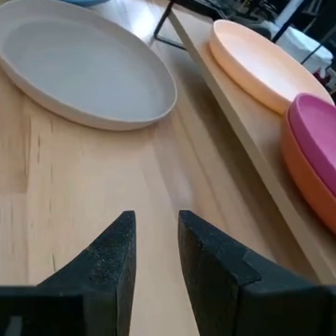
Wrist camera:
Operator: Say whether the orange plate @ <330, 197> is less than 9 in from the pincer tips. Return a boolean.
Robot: true
